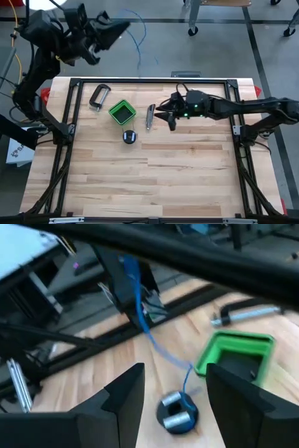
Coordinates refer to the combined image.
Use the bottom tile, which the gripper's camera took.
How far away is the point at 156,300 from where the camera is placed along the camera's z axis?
0.66 m

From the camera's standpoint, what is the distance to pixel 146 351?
1.740 ft

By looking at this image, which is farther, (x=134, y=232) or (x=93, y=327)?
(x=93, y=327)

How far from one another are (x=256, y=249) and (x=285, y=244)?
309 millimetres

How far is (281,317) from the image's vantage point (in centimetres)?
43.0

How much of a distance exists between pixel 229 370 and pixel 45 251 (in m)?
2.96

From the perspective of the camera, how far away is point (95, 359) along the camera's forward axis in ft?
1.97

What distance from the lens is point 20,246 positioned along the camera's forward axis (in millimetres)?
2392

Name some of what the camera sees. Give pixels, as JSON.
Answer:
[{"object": "blue wire", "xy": [147, 330]}]

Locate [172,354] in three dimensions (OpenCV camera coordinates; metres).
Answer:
(0.057, 0.044, 0.483)

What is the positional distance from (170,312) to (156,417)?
31.3 cm

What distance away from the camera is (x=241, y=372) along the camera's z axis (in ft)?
1.21

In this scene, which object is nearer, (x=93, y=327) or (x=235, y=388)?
(x=235, y=388)

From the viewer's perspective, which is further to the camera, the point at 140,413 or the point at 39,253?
the point at 39,253

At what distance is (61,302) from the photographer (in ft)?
10.42

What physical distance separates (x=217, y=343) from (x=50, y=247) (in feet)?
9.71

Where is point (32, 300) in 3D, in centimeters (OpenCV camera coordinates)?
(-152.6, -46.9, 266.8)

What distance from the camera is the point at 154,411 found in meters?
0.39
